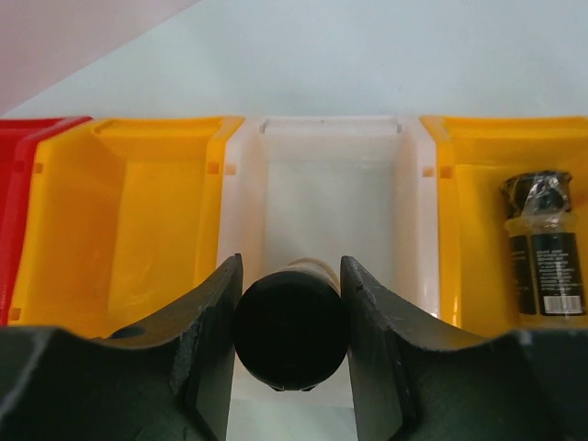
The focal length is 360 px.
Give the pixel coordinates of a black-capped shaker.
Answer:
(289, 329)
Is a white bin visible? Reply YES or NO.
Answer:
YES
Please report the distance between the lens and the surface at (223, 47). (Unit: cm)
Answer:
30.5
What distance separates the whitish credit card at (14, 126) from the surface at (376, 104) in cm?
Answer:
can't see any whitish credit card
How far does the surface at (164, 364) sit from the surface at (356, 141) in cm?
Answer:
21.4
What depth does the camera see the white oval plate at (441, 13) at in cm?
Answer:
can't see any white oval plate
